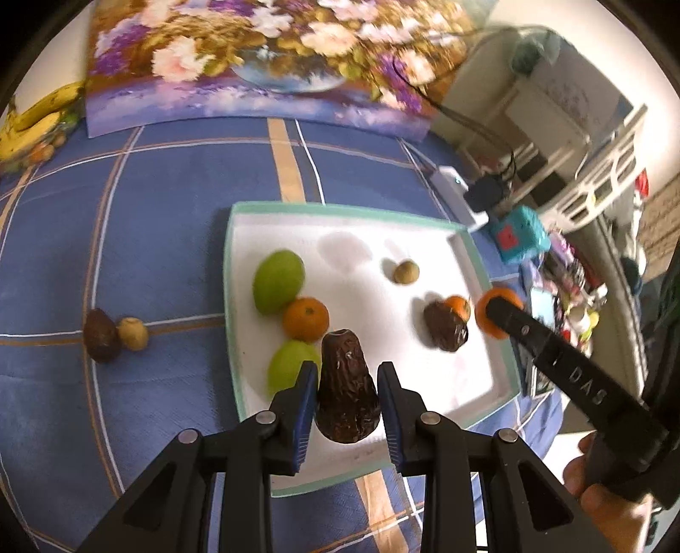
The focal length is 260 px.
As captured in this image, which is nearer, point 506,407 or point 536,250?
point 506,407

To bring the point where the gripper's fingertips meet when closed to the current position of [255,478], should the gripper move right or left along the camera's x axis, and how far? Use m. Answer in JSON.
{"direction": "left", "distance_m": 0.023}

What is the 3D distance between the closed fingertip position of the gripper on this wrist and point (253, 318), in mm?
103

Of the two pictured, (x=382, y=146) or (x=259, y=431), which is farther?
(x=382, y=146)

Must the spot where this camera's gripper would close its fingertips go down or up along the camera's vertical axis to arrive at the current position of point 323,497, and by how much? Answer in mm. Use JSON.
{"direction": "down", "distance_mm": 124}

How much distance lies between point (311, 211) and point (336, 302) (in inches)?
3.58

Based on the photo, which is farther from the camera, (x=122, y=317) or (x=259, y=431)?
(x=122, y=317)

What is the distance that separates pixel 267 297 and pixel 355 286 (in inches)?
3.67

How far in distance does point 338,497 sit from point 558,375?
184 millimetres

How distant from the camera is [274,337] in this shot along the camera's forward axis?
0.664ft

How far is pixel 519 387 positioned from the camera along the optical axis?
252mm

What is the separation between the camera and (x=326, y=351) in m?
0.122

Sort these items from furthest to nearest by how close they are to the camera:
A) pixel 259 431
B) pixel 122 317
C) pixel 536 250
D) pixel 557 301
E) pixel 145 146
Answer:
pixel 557 301, pixel 536 250, pixel 145 146, pixel 122 317, pixel 259 431

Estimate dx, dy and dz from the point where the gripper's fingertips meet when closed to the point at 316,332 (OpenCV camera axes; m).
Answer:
(-0.020, -0.010, 0.061)

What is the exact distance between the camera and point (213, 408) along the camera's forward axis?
165 mm

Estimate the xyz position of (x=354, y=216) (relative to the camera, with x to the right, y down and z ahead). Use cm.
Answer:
(1.1, -8.5, 26.1)

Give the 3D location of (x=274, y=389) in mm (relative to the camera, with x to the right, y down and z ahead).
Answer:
(-46, 60, 161)

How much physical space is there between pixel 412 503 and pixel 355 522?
60 millimetres

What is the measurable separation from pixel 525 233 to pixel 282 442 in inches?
17.32

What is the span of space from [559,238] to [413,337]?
539mm

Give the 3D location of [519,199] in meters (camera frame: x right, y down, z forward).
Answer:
(0.390, -0.220, 0.452)

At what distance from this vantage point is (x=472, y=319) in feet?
0.977

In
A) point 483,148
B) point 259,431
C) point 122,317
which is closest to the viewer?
point 259,431

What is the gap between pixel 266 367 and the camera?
0.626 feet

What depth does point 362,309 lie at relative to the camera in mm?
243

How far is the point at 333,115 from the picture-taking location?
341 mm

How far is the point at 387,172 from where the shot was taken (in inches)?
13.81
